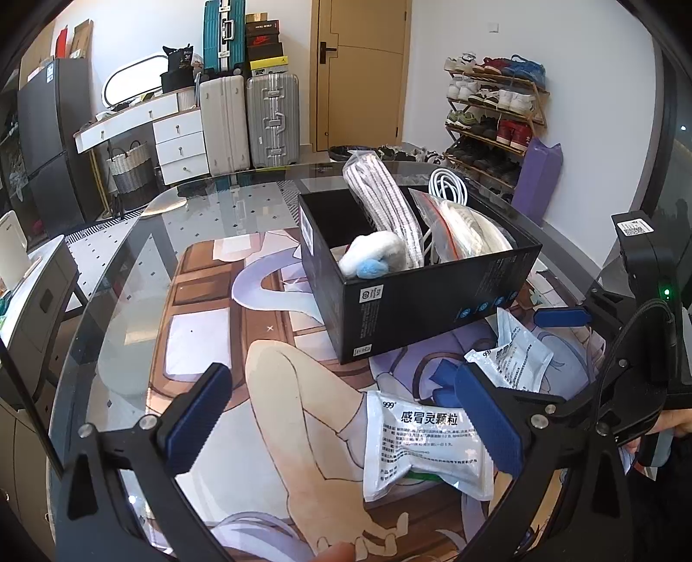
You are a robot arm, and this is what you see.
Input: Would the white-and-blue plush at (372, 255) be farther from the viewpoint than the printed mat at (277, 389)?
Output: Nope.
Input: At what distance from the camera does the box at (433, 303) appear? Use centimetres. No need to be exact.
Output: Roughly 16 centimetres from the viewpoint.
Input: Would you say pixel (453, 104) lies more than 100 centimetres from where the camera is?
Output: Yep.
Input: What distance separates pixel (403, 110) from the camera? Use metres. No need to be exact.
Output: Pixel (403, 110) sits about 2.16 metres away.
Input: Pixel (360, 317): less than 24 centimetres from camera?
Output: Yep.
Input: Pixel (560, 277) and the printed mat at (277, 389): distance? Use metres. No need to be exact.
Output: That's roughly 0.36 metres.
